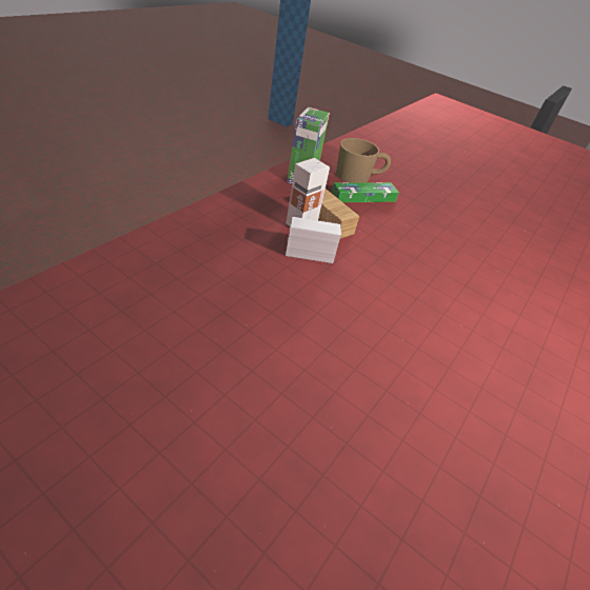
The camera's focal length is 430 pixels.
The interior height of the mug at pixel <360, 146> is 5.7 centimetres.
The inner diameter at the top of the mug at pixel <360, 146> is 6.9 centimetres.
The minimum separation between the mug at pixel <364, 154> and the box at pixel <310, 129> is 3.4 centimetres.
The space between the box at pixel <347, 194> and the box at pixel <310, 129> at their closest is 4.2 centimetres.
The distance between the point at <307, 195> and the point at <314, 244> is 7.6 centimetres.
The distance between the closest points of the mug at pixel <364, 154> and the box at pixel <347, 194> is 2.6 centimetres.
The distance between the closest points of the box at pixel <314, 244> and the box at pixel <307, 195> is 3.6 centimetres.
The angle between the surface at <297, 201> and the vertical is 0°.
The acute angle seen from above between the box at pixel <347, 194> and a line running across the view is 15°.
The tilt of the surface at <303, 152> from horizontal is 90°.
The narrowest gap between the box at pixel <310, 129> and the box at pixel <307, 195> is 9.2 centimetres.
